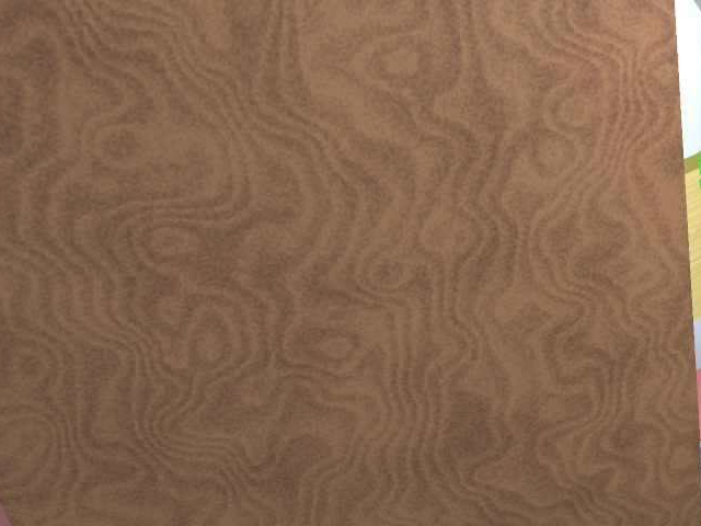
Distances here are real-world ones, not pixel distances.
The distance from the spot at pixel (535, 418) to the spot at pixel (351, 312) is 9.8 centimeters.
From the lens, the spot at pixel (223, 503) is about 31.9 centimeters away.
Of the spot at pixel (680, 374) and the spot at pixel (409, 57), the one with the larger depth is the spot at pixel (680, 374).
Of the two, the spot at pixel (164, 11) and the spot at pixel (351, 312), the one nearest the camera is the spot at pixel (164, 11).
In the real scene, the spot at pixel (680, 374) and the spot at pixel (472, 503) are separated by 10.9 centimeters, point to point.
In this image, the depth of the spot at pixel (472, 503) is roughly 33.8 centimeters.
